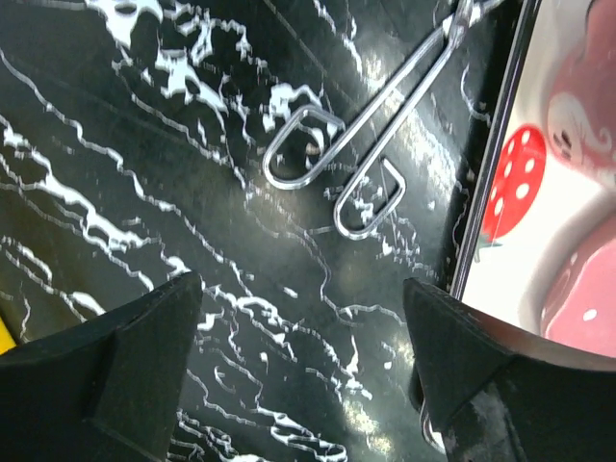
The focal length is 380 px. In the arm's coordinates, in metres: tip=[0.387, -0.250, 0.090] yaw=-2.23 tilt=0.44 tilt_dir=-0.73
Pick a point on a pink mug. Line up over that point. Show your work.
Pink mug: pixel (580, 122)
Where the gripper would land: (301, 213)
Error right in the picture ≈ 0.119 m
Error up in the picture ≈ 0.058 m
Picture right, in the arm's axes = (cos(yaw), sin(yaw)) = (cos(-2.23), sin(-2.23)) = (-0.612, -0.790)
Picture up, in the arm's axes = (-sin(yaw), cos(yaw)) = (0.790, -0.612)
Move = error right × picture right + error up × picture up = 0.119 × (-0.612, -0.790) + 0.058 × (0.790, -0.612) = (-0.027, -0.130) m
New position = tip + move = (0.387, -0.250) + (-0.027, -0.130) = (0.360, -0.380) m
Length of the move = √((-0.027)² + (-0.130)²) = 0.133 m
Lined up to begin with (within 0.02 m)? 0.133 ≥ 0.02, so no
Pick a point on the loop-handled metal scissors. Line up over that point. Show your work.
Loop-handled metal scissors: pixel (452, 31)
Where the gripper would land: (301, 213)
Error right in the picture ≈ 0.071 m
Error up in the picture ≈ 0.094 m
Picture right, in the arm's axes = (cos(yaw), sin(yaw)) = (cos(-2.23), sin(-2.23)) = (-0.612, -0.790)
Picture up, in the arm's axes = (-sin(yaw), cos(yaw)) = (0.790, -0.612)
Move = error right × picture right + error up × picture up = 0.071 × (-0.612, -0.790) + 0.094 × (0.790, -0.612) = (0.031, -0.114) m
New position = tip + move = (0.387, -0.250) + (0.031, -0.114) = (0.418, -0.364) m
Length of the move = √(0.031² + (-0.114)²) = 0.118 m
Lined up to begin with (within 0.02 m)? 0.118 ≥ 0.02, so no
